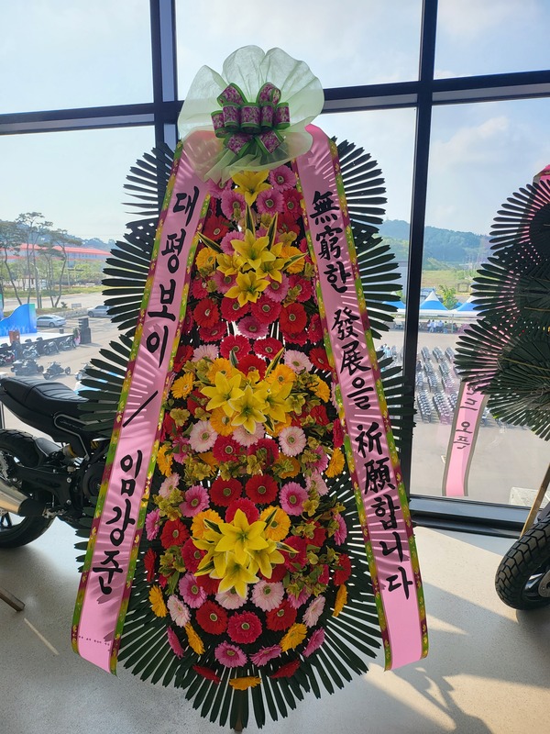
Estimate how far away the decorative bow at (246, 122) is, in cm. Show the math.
Edges: (211, 121), (290, 121)
Physical size ~ 28.6 cm
Size in the image = 290 - 211 = 79 px
Focal length ~ 510 px
Depth = focal length * physical size / size in the image = 510 * 28.6 / 79 = 184.6 cm
